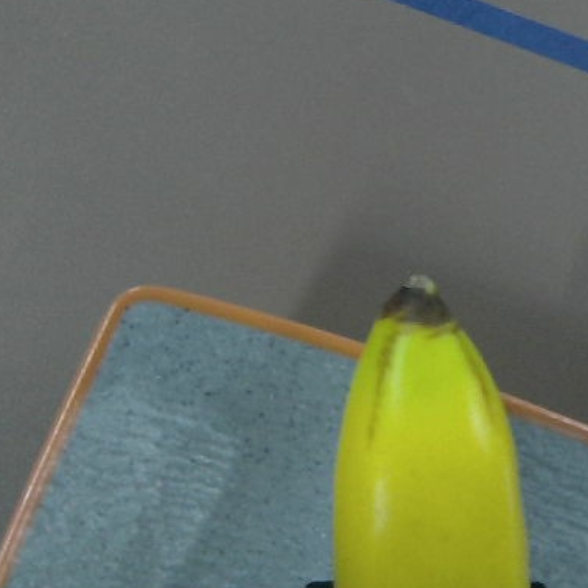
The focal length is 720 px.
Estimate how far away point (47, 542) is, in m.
0.167
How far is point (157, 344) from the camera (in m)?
0.166
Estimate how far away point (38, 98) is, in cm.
23.0
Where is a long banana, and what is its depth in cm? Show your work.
Pixel: (428, 509)
Edges: (341, 438), (510, 438)
Span in pixels = 510 − 341 = 169 px
Physical span ≈ 3.4 cm
Distance from the camera = focal length × physical span / span in pixels = 720 × 3.4 / 169 = 14.5 cm
